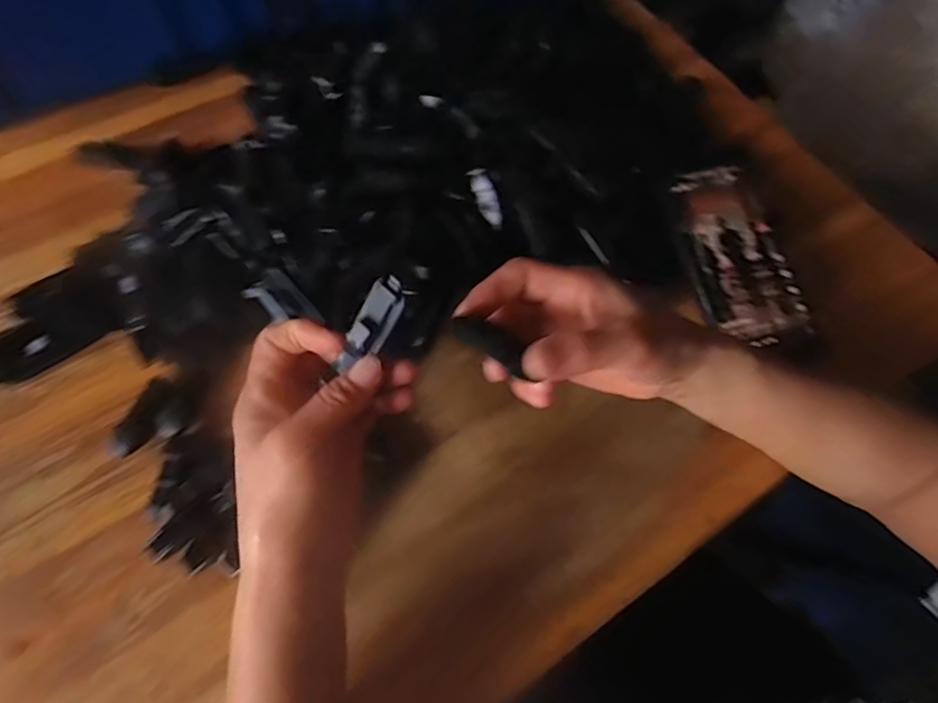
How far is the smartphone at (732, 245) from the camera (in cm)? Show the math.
Edges: (696, 171), (772, 346)
Real size across the line of sight ≈ 14.0 cm
Apparent size = √((772 - 696)² + (346 - 171)²) = 191 px
Focal length ≈ 550 px
Distance from the camera = focal length × real size / apparent size = 550 × 14.0 / 191 = 40.3 cm
